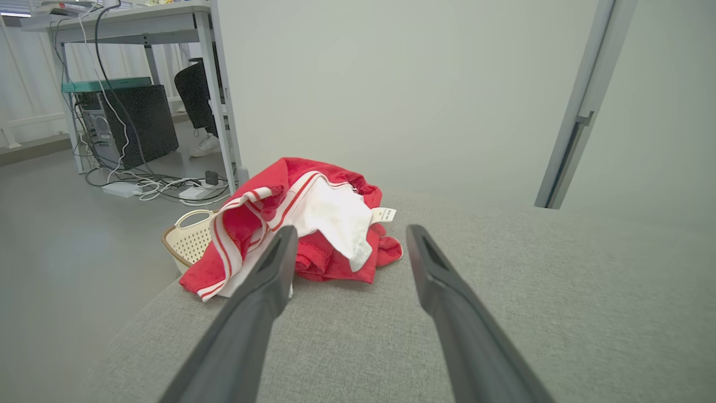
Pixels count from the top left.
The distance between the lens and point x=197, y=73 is 131.8 cm.
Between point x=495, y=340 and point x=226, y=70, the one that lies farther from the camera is point x=226, y=70.
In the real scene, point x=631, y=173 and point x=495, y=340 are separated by 88.4 cm, point to point.
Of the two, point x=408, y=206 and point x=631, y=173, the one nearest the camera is point x=408, y=206.
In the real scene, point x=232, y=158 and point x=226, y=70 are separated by 28.7 cm, point to point.
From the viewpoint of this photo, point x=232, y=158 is 96.6 cm away.
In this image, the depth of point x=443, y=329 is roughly 7.3 cm.
